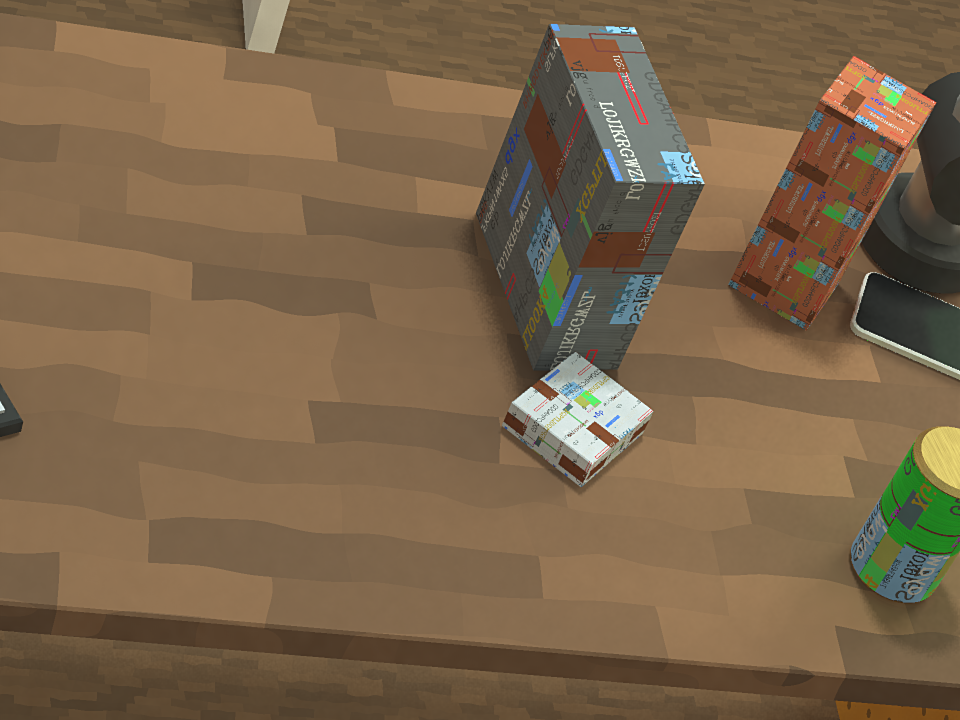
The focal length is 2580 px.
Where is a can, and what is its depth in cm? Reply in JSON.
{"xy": [914, 522], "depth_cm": 175.3}
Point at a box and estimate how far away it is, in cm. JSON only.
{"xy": [577, 418], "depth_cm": 180.7}
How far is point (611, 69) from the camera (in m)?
1.816
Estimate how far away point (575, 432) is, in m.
1.797
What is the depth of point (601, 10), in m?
3.469
